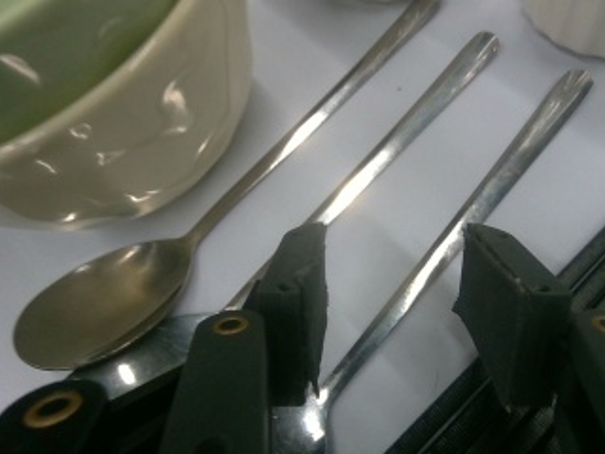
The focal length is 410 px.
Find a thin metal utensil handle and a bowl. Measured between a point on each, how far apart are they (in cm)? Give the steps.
Thin metal utensil handle: pixel (562, 101), depth ≈ 13.7 cm
Bowl: pixel (125, 148), depth ≈ 9.6 cm
Gap across the image ≈ 12.5 cm
Depth gap = 13.7 - 9.6 = 4.1 cm
Distance = √(gap across the image² + depth gap²) = √(12.5² + 4.1²) = 13.2 cm
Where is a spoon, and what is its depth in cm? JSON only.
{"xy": [91, 311], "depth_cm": 12.3}
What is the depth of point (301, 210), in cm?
13.7
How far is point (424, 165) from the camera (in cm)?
13.6
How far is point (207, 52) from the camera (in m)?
0.10
